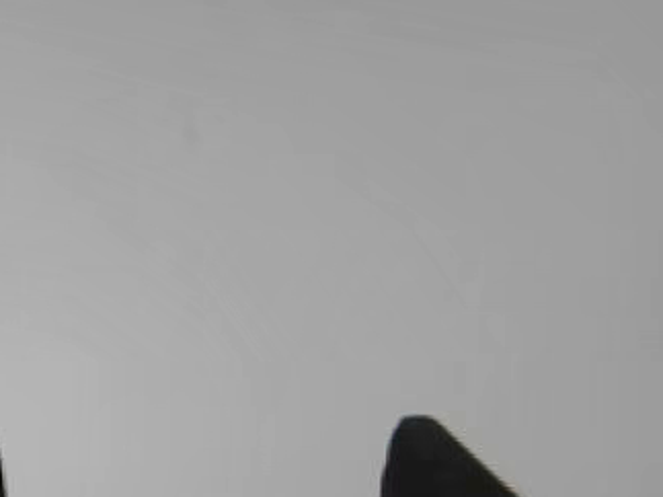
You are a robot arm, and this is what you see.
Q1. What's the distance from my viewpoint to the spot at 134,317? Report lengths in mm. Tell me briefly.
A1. Estimated at 371mm.

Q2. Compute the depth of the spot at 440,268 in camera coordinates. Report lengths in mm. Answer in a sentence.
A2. That's 394mm.

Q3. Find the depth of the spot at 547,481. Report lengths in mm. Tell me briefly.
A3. Looks like 353mm.

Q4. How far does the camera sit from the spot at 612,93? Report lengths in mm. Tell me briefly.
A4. Roughly 445mm.

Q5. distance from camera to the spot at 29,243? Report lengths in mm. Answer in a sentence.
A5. The depth is 385mm.

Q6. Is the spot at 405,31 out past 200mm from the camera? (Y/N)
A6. Y

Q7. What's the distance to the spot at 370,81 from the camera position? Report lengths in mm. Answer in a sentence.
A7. That's 440mm.

